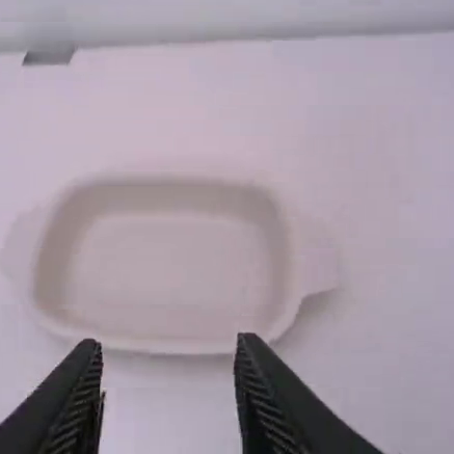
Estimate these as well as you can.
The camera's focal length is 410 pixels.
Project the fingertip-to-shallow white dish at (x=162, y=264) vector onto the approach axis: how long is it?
20.7 centimeters
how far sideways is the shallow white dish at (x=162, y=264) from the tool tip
Left by 0.6 centimeters
